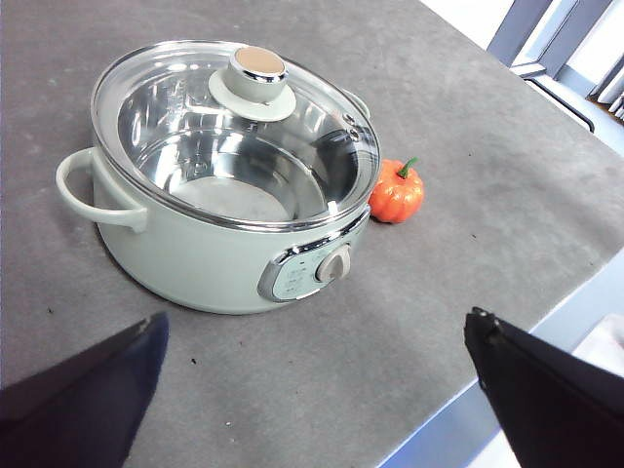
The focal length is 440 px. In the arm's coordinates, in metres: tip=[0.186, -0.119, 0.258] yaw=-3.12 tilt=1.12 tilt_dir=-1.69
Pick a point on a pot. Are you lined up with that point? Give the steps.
Pot: pixel (195, 244)
Where the gripper would land, going straight down: below the picture
Error right in the picture ≈ -0.053 m
Error up in the picture ≈ 0.143 m
Picture right, in the arm's axes = (cos(yaw), sin(yaw)) = (cos(-3.12), sin(-3.12)) = (-1.000, -0.022)
Picture up, in the arm's axes = (-sin(yaw), cos(yaw)) = (0.022, -1.000)
Move = error right × picture right + error up × picture up = -0.053 × (-1.000, -0.022) + 0.143 × (0.022, -1.000) = (0.056, -0.142) m
Target = tip + move = (0.186, -0.119) + (0.056, -0.142) = (0.242, -0.261) m
Length of the move = √(0.056² + (-0.142)²) = 0.153 m
Lined up (within 0.02 m)? 0.153 ≥ 0.02, so no
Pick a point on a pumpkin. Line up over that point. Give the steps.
Pumpkin: pixel (396, 192)
Where the gripper would land, going straight down: below the picture
Error right in the picture ≈ 0.151 m
Error up in the picture ≈ 0.320 m
Picture right, in the arm's axes = (cos(yaw), sin(yaw)) = (cos(-3.12), sin(-3.12)) = (-1.000, -0.022)
Picture up, in the arm's axes = (-sin(yaw), cos(yaw)) = (0.022, -1.000)
Move = error right × picture right + error up × picture up = 0.151 × (-1.000, -0.022) + 0.320 × (0.022, -1.000) = (-0.144, -0.323) m
Target = tip + move = (0.186, -0.119) + (-0.144, -0.323) = (0.042, -0.442) m
Length of the move = √((-0.144)² + (-0.323)²) = 0.354 m
Already lined up (within 0.02 m)? 0.354 ≥ 0.02, so no
